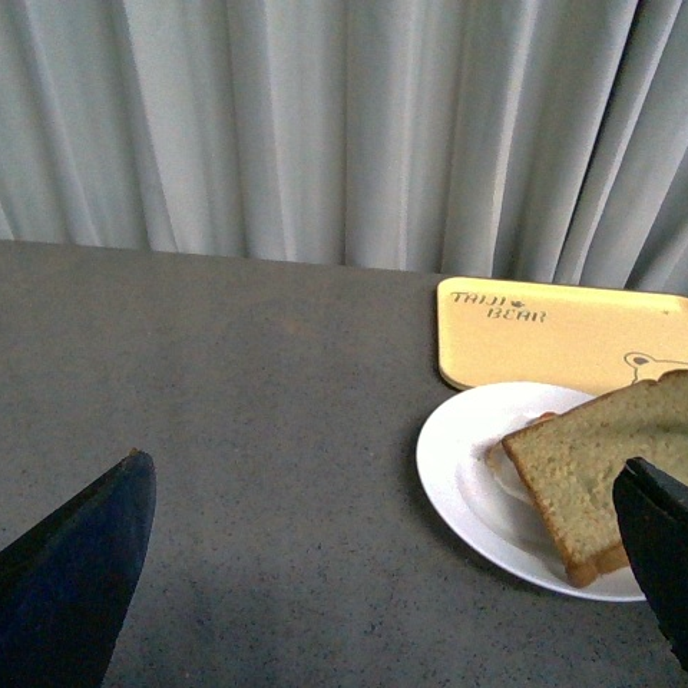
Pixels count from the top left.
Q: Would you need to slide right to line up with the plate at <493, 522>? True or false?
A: True.
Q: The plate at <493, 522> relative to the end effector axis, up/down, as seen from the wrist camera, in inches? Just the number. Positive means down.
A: +9
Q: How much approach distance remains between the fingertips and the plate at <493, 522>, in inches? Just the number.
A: 8
